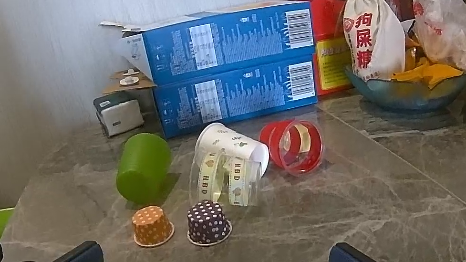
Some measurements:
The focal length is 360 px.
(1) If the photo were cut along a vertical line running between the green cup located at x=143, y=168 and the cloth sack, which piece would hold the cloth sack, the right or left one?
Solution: right
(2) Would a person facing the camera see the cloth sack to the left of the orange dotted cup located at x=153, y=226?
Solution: yes
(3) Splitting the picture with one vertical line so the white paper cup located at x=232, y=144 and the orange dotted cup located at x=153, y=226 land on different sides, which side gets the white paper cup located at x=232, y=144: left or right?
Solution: right
